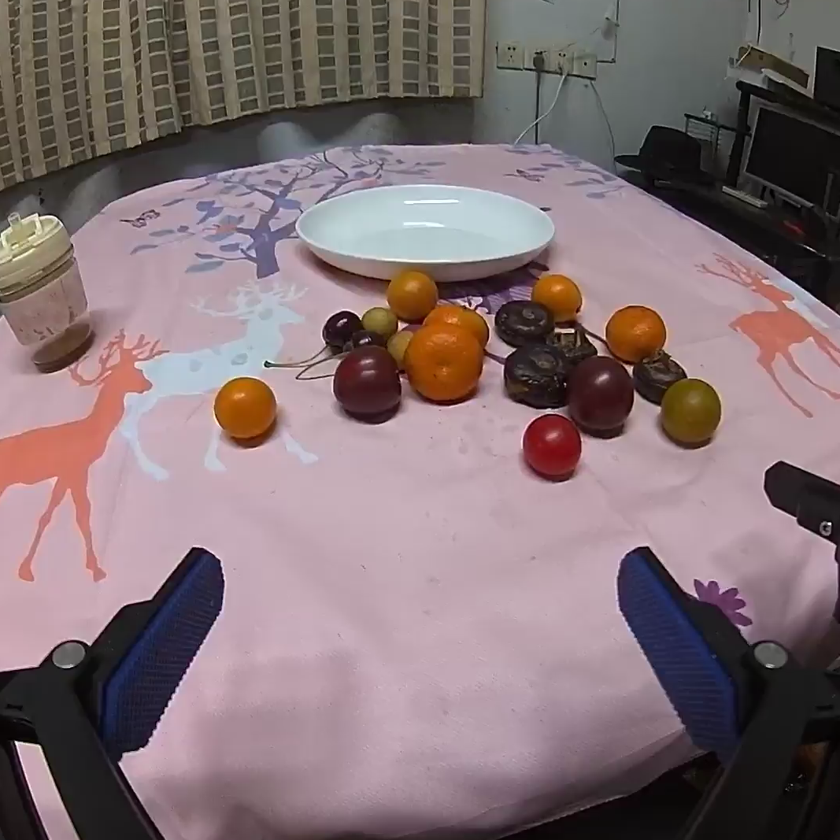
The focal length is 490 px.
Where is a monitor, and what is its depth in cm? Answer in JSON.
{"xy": [795, 154], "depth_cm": 102.4}
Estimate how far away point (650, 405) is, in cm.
28.4
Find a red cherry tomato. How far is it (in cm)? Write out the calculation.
Location: (550, 442)
Opposite edges: (552, 414), (552, 478)
Size in pixels = 478 - 414 = 64 px
Physical size ≈ 3.2 cm
Depth = focal length * physical size / size in pixels = 490 * 3.2 / 64 = 24.5 cm
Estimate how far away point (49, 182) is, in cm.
95.3
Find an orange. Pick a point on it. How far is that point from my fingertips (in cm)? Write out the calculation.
Where the fingertips would meet: at (418, 545), depth ≈ 13.1 cm
Orange: at (445, 357), depth ≈ 26.8 cm
Ahead = object depth - fingertip depth = 26.8 - 13.1 = 13.7 cm
Right of the fingertips ≈ 1.5 cm
Down from the fingertips ≈ -6.9 cm
Straight-line distance = sqrt(ahead^2 + right^2 + down^2) = sqrt(13.7^2 + 1.5^2 + (-6.9)^2) = 15.4 cm
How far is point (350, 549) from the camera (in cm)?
21.0
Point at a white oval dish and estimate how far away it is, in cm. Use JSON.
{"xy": [454, 233], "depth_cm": 49.2}
